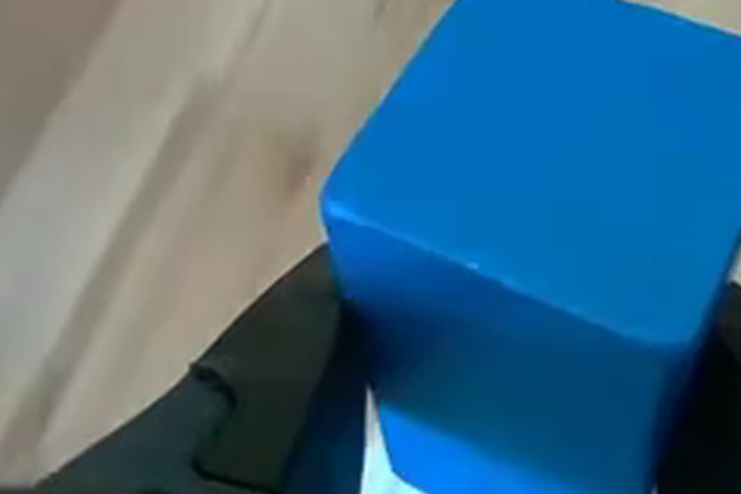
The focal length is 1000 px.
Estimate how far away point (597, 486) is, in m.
0.09
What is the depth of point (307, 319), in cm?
8.4
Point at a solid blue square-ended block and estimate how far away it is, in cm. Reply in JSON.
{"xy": [544, 186], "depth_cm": 7.5}
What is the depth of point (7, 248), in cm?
29.5
